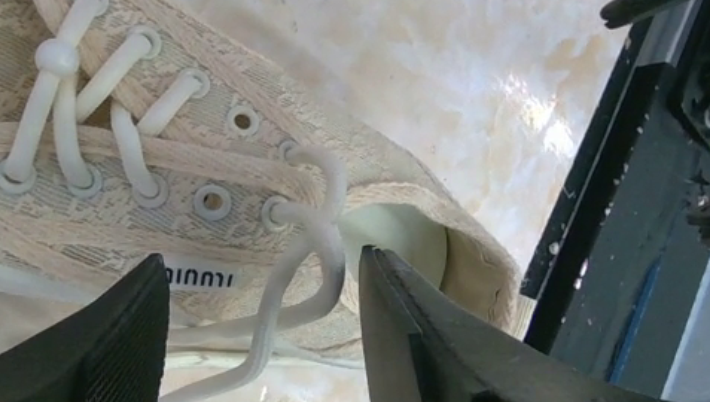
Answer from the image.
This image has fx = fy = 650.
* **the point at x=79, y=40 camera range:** 14.2 cm.
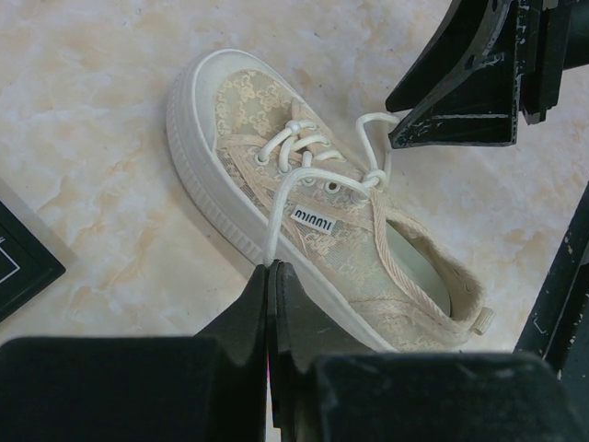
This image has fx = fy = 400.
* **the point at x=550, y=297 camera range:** 36.9 cm.
